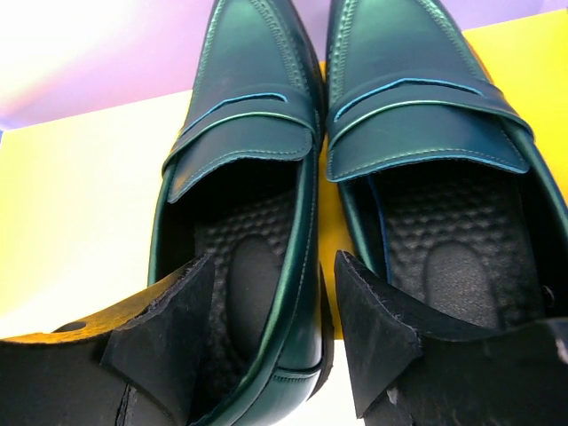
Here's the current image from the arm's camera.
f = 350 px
Operator: What is the remaining forward travel for the fingers to reach the yellow board at <80, 177>?
Robot: Approx. 142 mm
Operator: How should I move, left or right, to get my gripper in line with the yellow board at <80, 177>?
Robot: Left
Operator: Along the approach direction, how far is the glossy dark green loafer at <237, 201> past the fingertips?
Robot: Approx. 51 mm
Operator: Find the distance between the green leather at <414, 99> and the camera.
Robot: Approx. 149 mm
Operator: How far must the arm move sideways so the gripper is aligned with the green leather at <414, 99>?
Robot: 61 mm right
